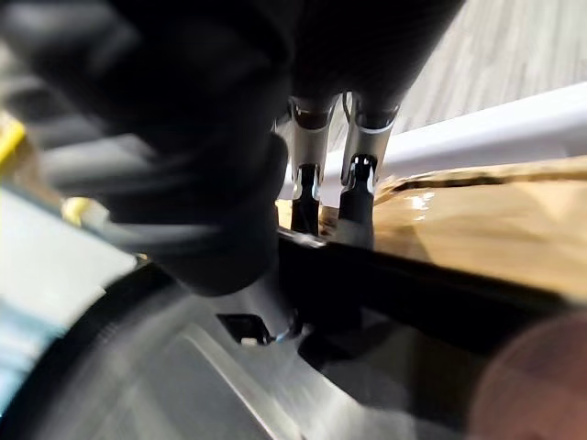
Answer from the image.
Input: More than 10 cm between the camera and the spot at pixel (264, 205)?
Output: No.
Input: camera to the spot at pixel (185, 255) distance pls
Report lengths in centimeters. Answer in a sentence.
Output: Along the camera's viewing axis, the spot at pixel (185, 255) is 6.4 cm out.
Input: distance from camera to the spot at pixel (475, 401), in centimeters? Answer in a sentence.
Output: The photo places the spot at pixel (475, 401) at a depth of 7.5 cm.
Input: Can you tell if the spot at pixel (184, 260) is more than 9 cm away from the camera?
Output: No.
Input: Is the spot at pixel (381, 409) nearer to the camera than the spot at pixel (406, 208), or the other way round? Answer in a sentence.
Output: In the comparison between the spot at pixel (406, 208) and the spot at pixel (381, 409), the closer to the camera is the spot at pixel (381, 409).
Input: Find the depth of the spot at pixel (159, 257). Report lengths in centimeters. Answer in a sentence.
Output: The distance between the lens and the spot at pixel (159, 257) is 6.3 cm.
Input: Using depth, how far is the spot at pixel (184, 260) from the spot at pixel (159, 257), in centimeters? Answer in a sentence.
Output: Measured point to point, the spot at pixel (184, 260) and the spot at pixel (159, 257) are 0.6 cm apart.
